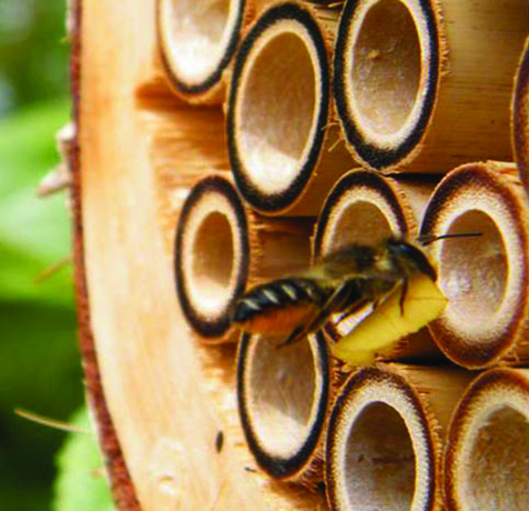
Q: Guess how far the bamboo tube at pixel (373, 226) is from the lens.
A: Approximately 12.4 centimetres.
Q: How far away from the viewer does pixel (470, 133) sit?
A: Approximately 11.8 centimetres.
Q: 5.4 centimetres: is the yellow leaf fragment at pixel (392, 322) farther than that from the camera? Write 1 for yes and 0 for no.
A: 1
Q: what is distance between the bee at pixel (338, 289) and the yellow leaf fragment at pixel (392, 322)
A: Approximately 0.4 centimetres.
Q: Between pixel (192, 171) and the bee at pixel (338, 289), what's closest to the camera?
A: The bee at pixel (338, 289).
